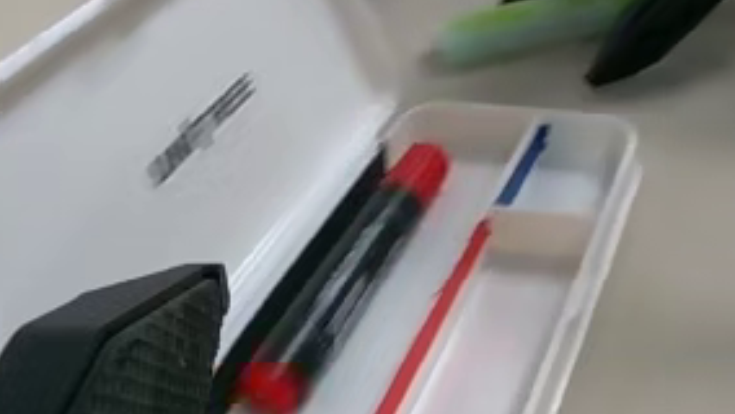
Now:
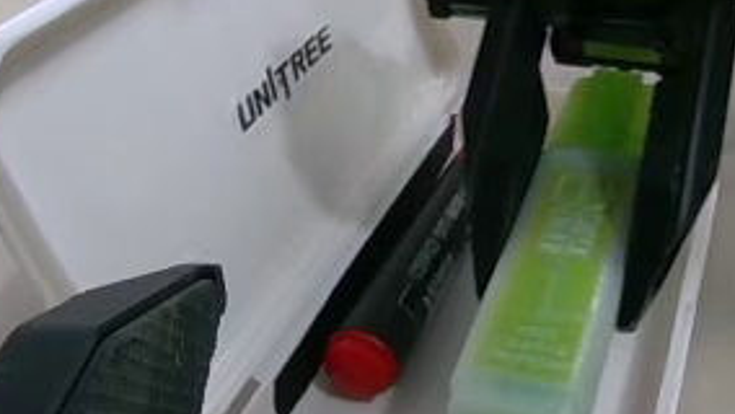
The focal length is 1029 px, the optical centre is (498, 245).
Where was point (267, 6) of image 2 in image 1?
[177, 68]
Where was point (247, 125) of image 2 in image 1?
[160, 180]
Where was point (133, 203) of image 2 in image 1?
[43, 265]
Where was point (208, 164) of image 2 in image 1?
[120, 220]
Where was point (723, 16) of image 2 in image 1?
moved
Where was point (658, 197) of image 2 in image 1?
moved
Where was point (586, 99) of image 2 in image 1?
moved
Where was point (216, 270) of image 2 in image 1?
on the gripper
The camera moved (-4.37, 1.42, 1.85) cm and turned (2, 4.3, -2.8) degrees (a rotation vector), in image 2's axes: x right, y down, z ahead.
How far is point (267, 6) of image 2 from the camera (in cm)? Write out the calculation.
Same point in image 1: (177, 68)
Lens distortion: small
With the camera's turn undone = (177, 68) rotated by (-2, -4.3, 2.8) degrees = (101, 83)
Parallax in x = 101 − 267 = -166 px
Pixels from centre = 101 − 498 = -397 px
Depth = (focal length × move right − pixels from centre × move ahead) / parallax = (1029 × (-4.37) − (-397) × 1.85) / (-166) = (-4496.73 − (-734.45)) / (-166) = -3762.28 / (-166) = 22.7 cm
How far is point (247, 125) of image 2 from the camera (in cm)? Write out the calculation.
Same point in image 1: (160, 180)
Lens distortion: small
With the camera's turn undone = (160, 180) rotated by (-2, -4.3, 2.8) degrees = (76, 196)
Parallax in x = 76 − 247 = -171 px
Pixels from centre = 76 − 498 = -422 px
Depth = (focal length × move right − pixels from centre × move ahead) / parallax = (1029 × (-4.37) − (-422) × 1.85) / (-171) = (-4496.73 − (-780.7)) / (-171) = -3716.03 / (-171) = 21.7 cm
